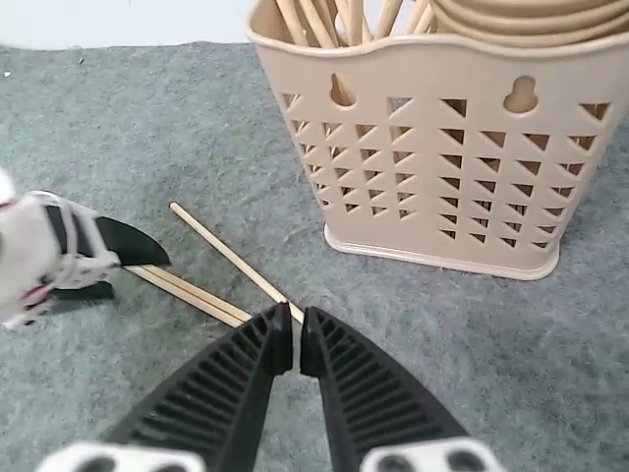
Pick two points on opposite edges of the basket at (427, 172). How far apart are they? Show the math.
Real size ≈ 13.4 cm
Opposite edges: (289, 129), (601, 159)
Size in pixels = √((601 - 289)² + (159 - 129)²) = 313 px
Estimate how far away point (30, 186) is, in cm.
41.1
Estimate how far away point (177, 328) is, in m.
0.292
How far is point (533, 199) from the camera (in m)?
0.203
